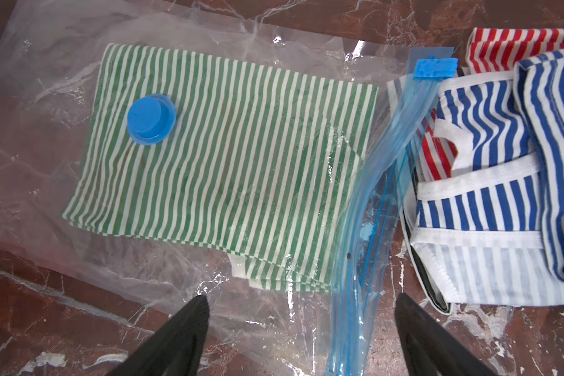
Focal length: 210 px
### Need the left-right offset of the blue slider clip near x=431, y=68 wrt the fingertips. (Unit: centimeters) Reply in plain English.
Relative to the jaws, the side-to-side position of the blue slider clip near x=431, y=68 is 11.3cm right.

### How far does the TCP still need to travel forward to reach the level of the green-striped cloth near x=243, y=185? (Unit: centimeters) Reply in plain English.
Along the gripper's pointing direction, the green-striped cloth near x=243, y=185 lies ahead of the fingertips by 13.1cm.

### Is the green-striped cloth near x=243, y=185 on the gripper's line, within 4cm? True or false?
false

